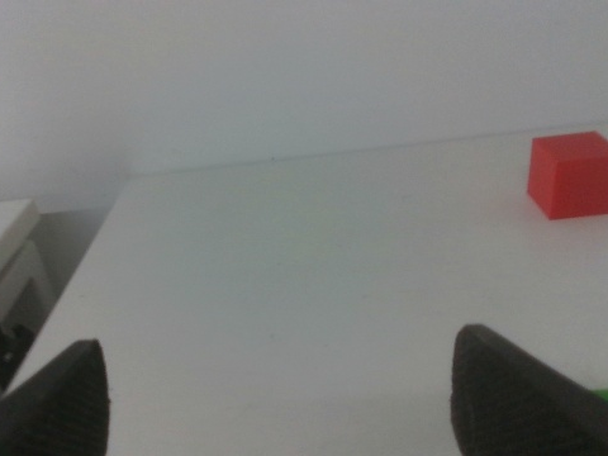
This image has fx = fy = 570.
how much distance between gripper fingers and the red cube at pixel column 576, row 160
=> 41.9 centimetres
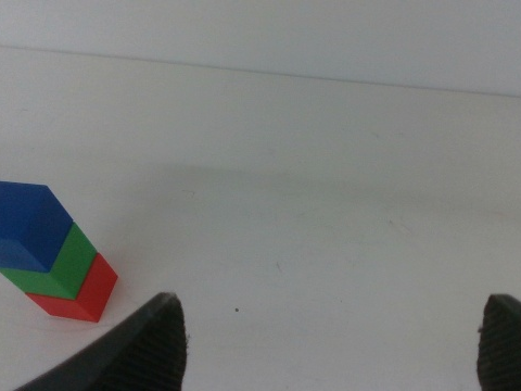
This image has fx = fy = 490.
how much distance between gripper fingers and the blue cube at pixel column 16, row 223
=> 32.5 centimetres
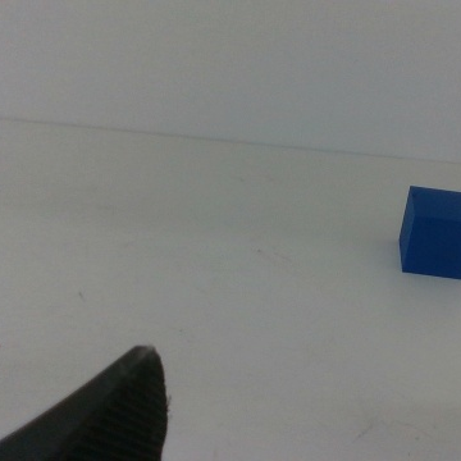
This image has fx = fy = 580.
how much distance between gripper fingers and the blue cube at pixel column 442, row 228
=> 32.5 centimetres
